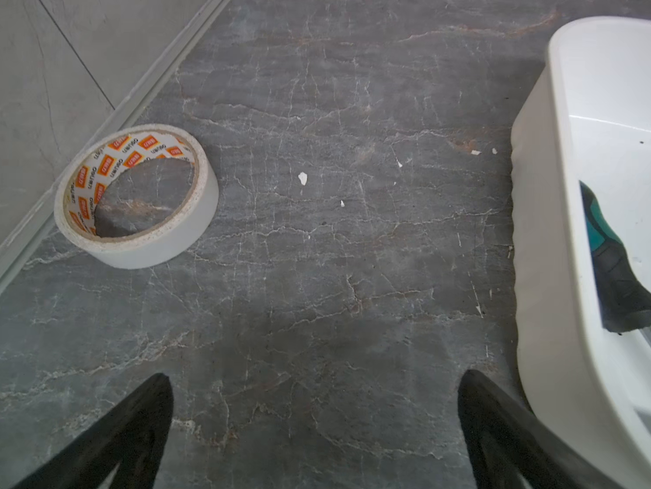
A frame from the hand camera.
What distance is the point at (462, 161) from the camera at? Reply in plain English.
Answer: Estimated at 21.8 centimeters.
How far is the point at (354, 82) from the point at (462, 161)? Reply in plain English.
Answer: 11.6 centimeters
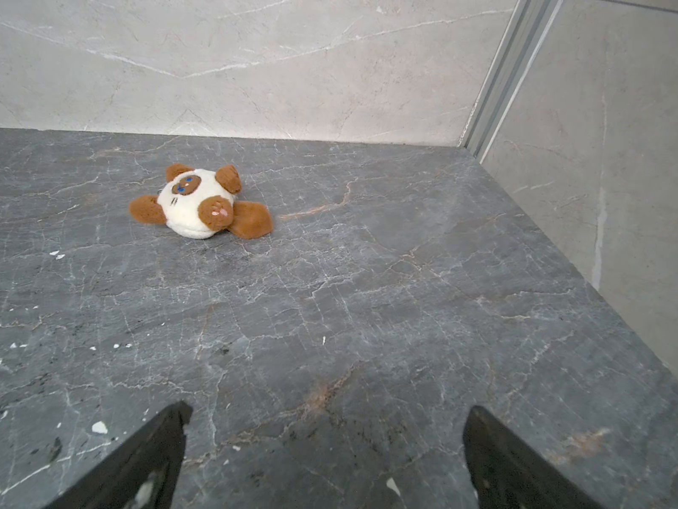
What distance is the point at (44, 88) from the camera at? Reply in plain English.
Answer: Estimated at 33.6 centimeters.
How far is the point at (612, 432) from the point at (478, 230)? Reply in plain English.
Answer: 17.9 centimeters
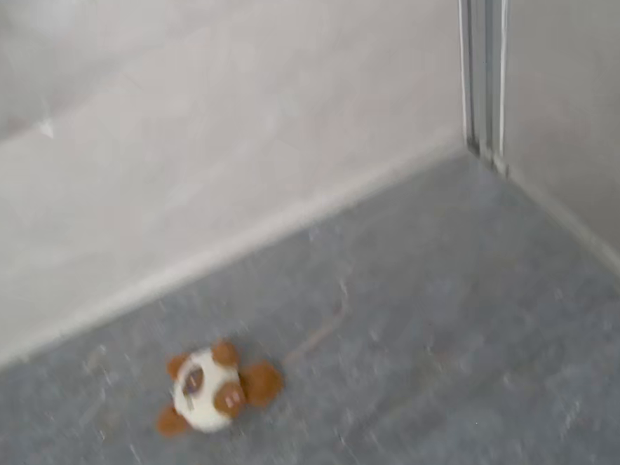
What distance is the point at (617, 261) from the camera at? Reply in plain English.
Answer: Estimated at 43.8 centimeters.
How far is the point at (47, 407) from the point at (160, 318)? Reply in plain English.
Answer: 14.7 centimeters
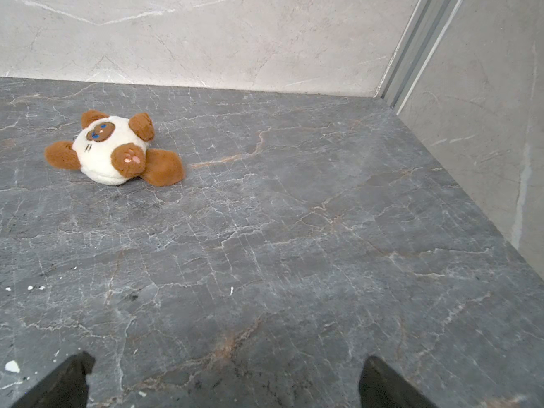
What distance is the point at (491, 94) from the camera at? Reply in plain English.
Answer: Estimated at 35.3 centimeters.
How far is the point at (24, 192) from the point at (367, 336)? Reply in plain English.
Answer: 28.6 centimeters
